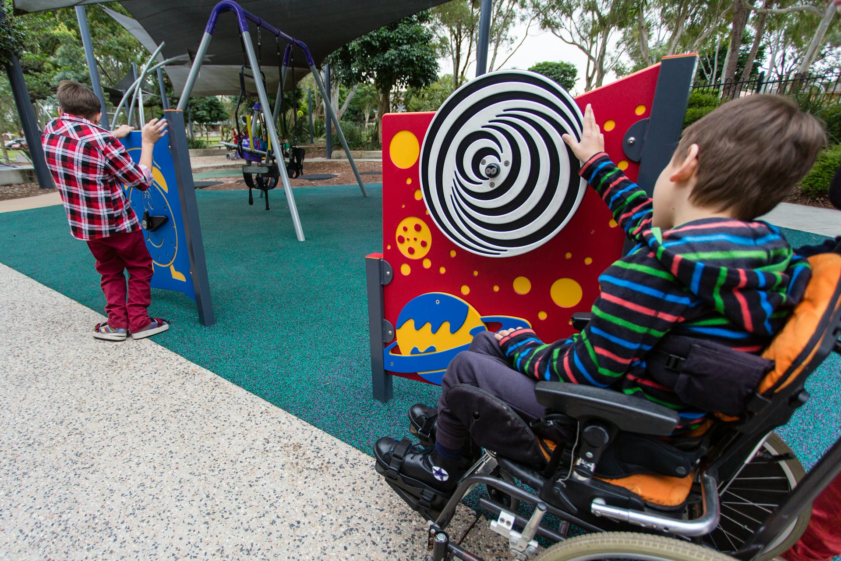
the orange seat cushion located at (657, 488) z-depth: 38.8 inches
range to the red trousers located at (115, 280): 101.7 inches
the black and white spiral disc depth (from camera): 54.6 inches
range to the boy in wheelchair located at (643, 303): 36.2 inches
